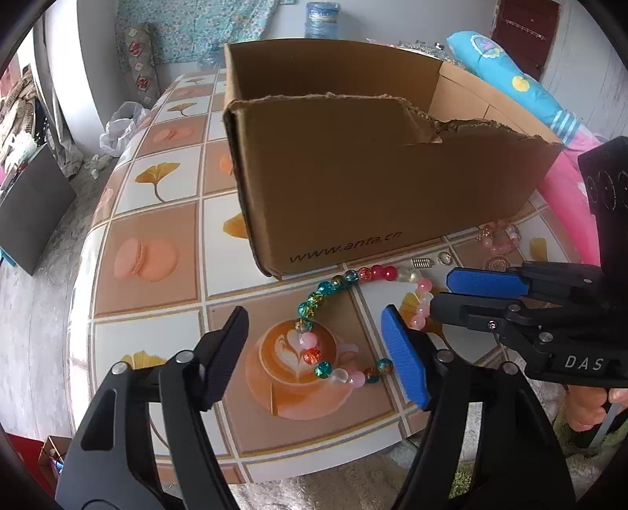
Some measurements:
Question: Work out whether the surface at [287, 325] or the surface at [412, 262] is the more distant one.
Answer: The surface at [412, 262].

Question: which one closer to camera, the surface at [391, 362] or the surface at [267, 129]?
Answer: The surface at [267, 129].

Question: What's nearer the camera in this picture, the surface at [300, 230] or the surface at [269, 80]?
Answer: The surface at [300, 230].

Question: What's the distance to the surface at [421, 412] from the camera position?
Answer: 10.9 cm.

Question: I want to know how far the surface at [267, 129] is from the surface at [287, 325].
Answer: 10.9 cm.

Question: dist the surface at [391, 362] to the surface at [269, 80]?
Answer: 29.6 cm.

Question: Estimate how far the surface at [300, 230] lies from the surface at [412, 262] in the physical scene.
Answer: 9.9 cm.

